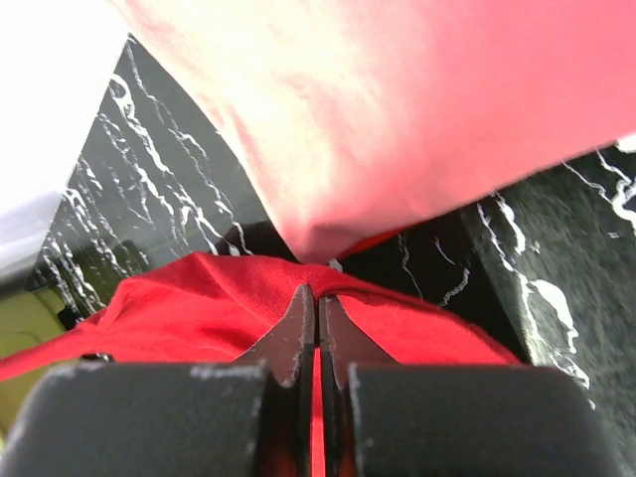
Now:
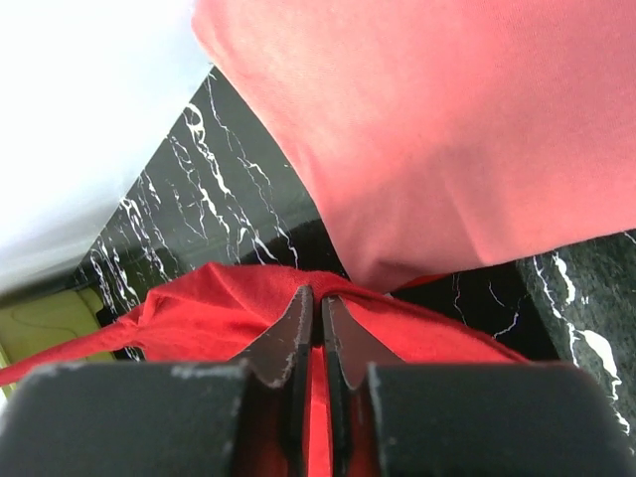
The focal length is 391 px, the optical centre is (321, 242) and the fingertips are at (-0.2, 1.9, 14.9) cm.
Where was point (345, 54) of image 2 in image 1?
out of view
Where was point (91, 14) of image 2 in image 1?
out of view
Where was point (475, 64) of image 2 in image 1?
out of view
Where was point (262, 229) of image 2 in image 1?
[204, 205]
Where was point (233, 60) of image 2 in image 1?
[133, 9]
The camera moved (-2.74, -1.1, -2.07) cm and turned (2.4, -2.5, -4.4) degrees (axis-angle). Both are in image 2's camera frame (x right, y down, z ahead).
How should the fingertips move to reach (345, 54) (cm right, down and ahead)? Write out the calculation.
Match in image 1: out of view, so can't triangulate
Depth by eye ≈ 19.7 cm
Right of the camera = (x - centre x) · depth / focal length = (345 - 321) · 19.7 / 391 = 1.2 cm
Down from the camera = (y - centre y) · depth / focal length = (54 - 242) · 19.7 / 391 = -9.5 cm
Offset = (right, down, depth) - fingertips = (1.2, -9.5, 19.7) - (-0.2, 1.9, 14.9) = (1.4, -11.4, 4.8) cm
Would the fingertips close on that exact spot? no
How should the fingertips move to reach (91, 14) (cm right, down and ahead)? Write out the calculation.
Match in image 1: out of view, so can't triangulate
Depth by eye ≈ 21.3 cm
Right of the camera ≈ -12.7 cm
Down from the camera ≈ -12.6 cm
Offset = (right, down, depth) - fingertips = (-12.7, -12.6, 21.3) - (-0.2, 1.9, 14.9) = (-12.5, -14.5, 6.4) cm
Would the fingertips close on that exact spot? no
